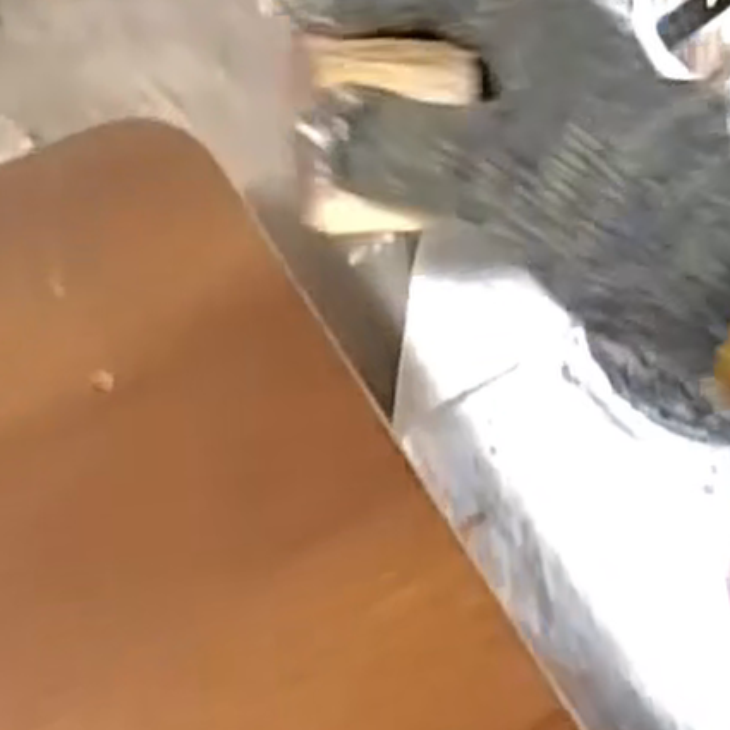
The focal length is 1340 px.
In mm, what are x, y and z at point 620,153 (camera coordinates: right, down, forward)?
(58, -48, 299)

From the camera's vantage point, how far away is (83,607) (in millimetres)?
325

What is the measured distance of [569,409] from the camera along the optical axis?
0.47 metres

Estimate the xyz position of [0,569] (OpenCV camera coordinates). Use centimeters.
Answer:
(-8.3, 4.7, 33.1)

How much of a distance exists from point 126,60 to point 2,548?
0.29 m

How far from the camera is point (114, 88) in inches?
21.97

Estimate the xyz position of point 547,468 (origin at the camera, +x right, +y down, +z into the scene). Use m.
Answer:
(0.064, 0.035, 0.466)

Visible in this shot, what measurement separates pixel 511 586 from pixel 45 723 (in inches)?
6.99

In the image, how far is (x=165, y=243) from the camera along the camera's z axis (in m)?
0.38

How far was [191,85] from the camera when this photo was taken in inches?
21.83

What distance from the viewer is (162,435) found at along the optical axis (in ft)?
1.14

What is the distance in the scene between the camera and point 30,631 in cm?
32.3

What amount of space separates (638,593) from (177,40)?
29.8 cm

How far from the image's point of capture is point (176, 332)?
0.36m

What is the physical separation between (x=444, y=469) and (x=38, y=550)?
0.17 meters

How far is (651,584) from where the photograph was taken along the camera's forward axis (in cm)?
44.1
